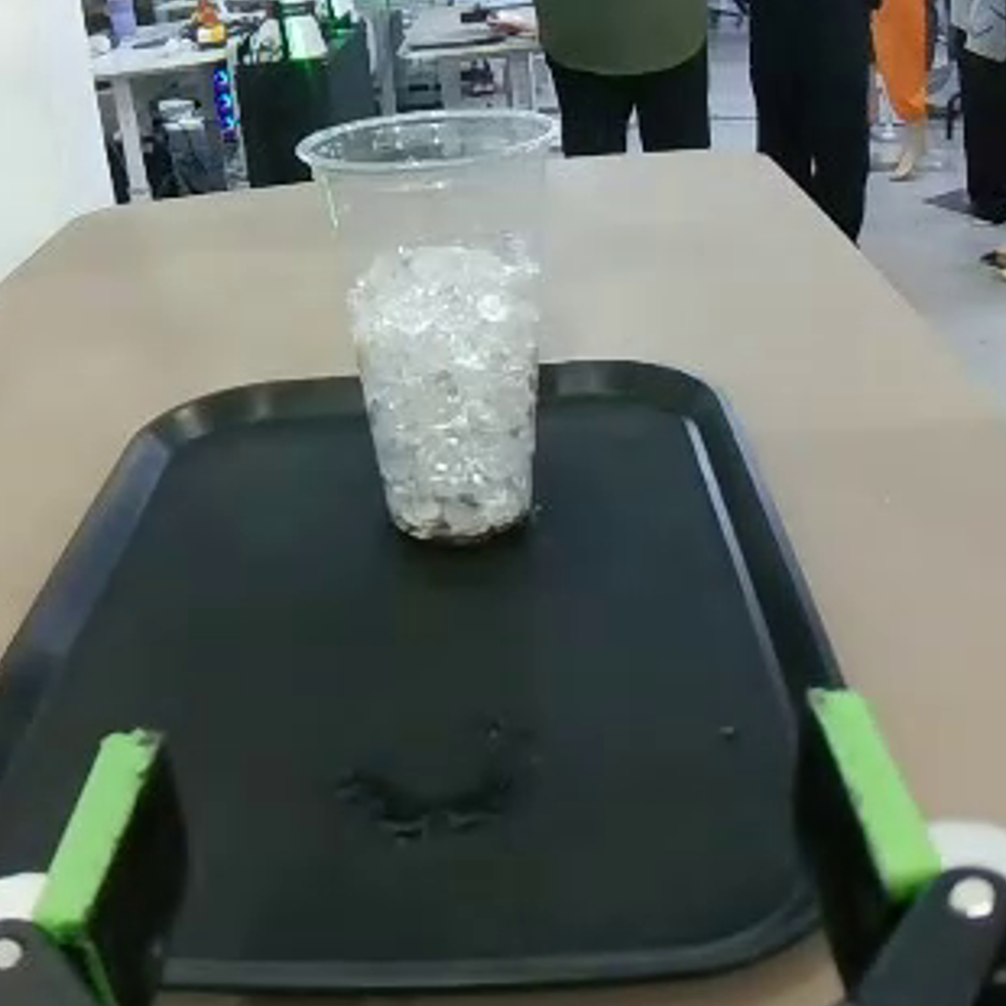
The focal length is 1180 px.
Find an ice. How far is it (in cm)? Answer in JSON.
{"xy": [442, 316], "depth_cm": 37.8}
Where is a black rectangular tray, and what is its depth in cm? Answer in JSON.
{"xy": [494, 764], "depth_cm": 30.8}
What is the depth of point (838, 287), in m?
0.579
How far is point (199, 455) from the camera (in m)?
0.512
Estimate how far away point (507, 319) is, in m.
0.386
